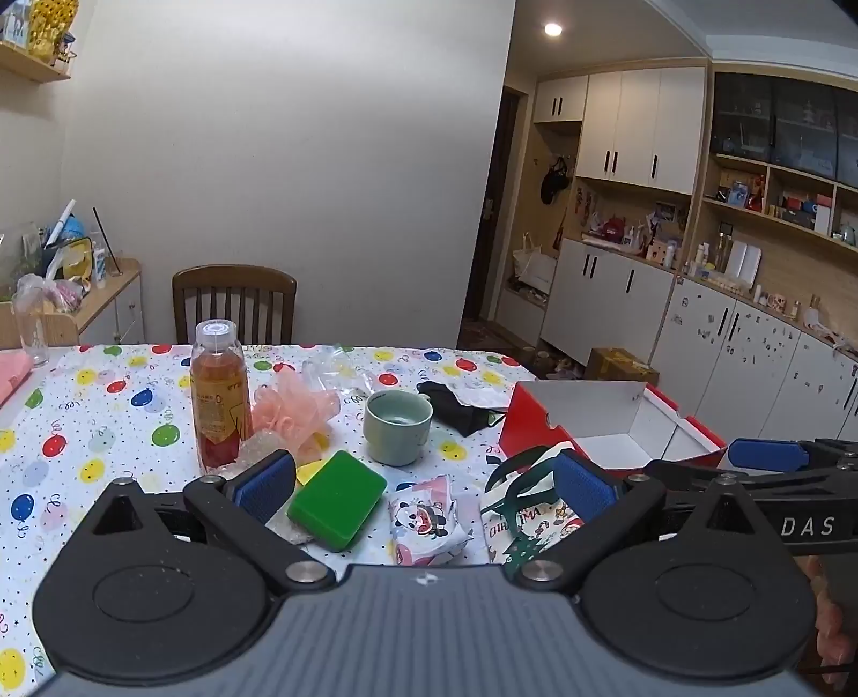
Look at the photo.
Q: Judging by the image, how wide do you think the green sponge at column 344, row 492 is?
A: ~0.071 meters.
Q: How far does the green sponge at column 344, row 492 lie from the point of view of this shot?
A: ~0.410 meters.
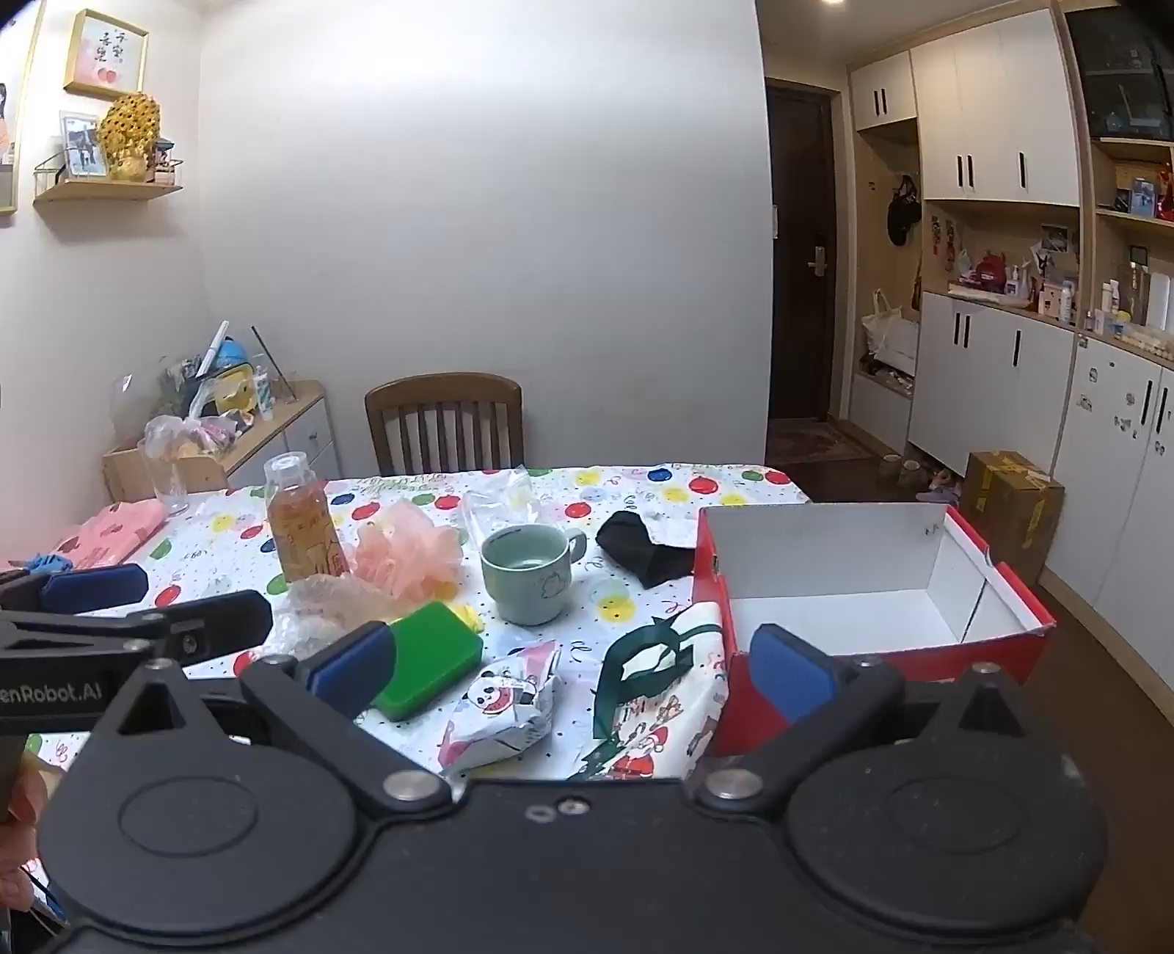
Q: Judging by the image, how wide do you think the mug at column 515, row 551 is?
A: ~0.086 meters.
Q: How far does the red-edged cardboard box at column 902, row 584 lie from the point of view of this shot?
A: ~0.529 meters.
